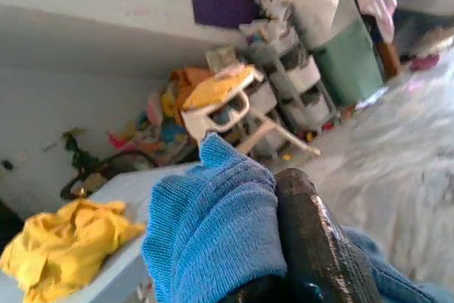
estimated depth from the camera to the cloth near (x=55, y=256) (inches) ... 21.1
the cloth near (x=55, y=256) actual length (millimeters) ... 243
